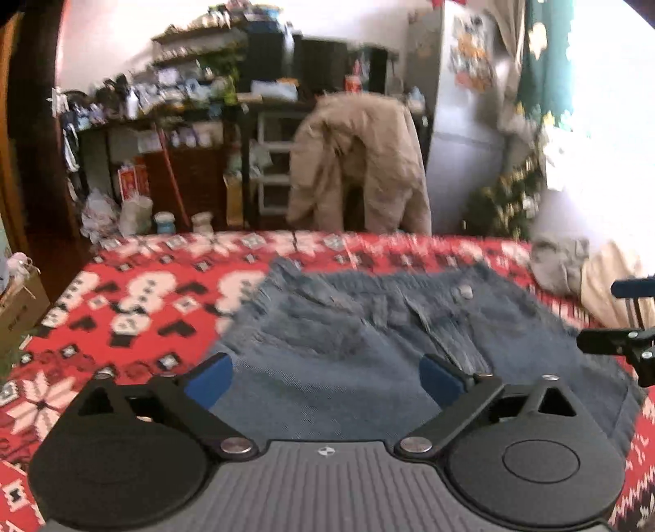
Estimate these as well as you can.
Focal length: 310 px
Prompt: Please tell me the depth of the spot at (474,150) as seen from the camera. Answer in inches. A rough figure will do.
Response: 58 in

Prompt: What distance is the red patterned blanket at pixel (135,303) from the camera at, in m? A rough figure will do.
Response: 0.32 m

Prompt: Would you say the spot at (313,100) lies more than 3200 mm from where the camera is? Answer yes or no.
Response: no

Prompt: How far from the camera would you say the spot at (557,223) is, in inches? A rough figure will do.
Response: 47 in

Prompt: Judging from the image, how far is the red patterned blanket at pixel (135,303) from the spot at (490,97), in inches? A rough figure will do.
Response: 72 in

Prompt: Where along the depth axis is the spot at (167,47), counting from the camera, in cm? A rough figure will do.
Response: 134 cm

